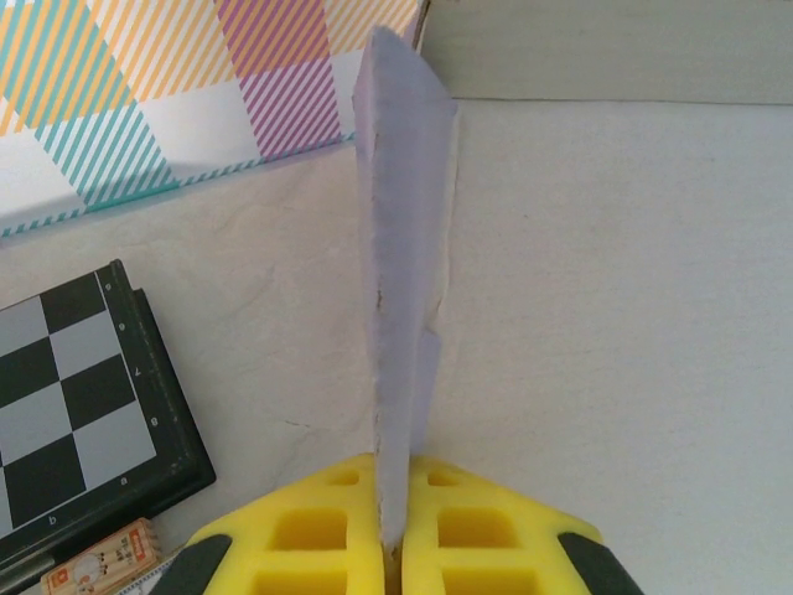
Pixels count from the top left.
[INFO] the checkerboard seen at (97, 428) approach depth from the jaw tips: 164mm
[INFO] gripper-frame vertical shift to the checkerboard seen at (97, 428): down 129mm
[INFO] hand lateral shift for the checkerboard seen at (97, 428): left 180mm
